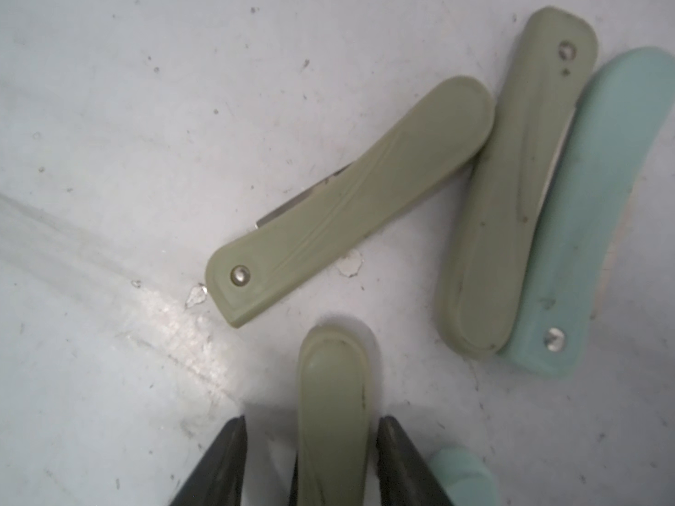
From the viewpoint of this photo, the olive knife at (x=332, y=411) is 8.6 cm away.
The camera is separated from the pale mint knife at (x=588, y=213) by 9.5 cm.
The range from the camera to the spot at pixel (x=574, y=208) is 9.5 cm.
Measured from the camera, the spot at pixel (x=171, y=204) is 9.5 cm away.
